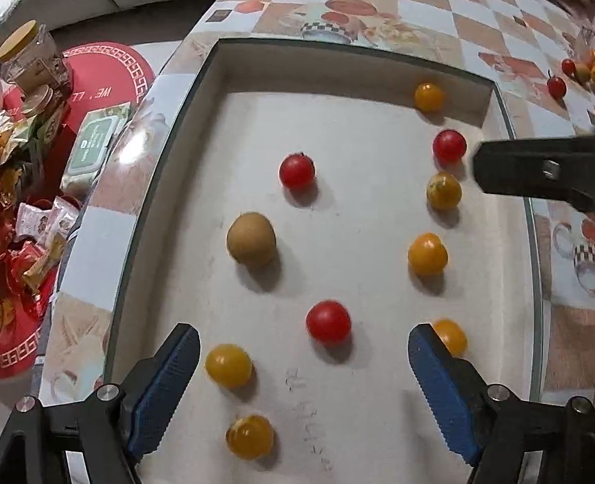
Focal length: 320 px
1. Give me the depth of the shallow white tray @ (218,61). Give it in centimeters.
19.9 cm
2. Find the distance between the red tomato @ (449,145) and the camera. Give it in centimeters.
17.6 cm
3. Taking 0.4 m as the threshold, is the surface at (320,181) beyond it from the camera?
no
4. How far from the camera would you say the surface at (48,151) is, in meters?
0.359 m
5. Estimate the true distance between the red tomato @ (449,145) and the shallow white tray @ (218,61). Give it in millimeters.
170 mm
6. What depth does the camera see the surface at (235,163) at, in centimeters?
19.1 cm
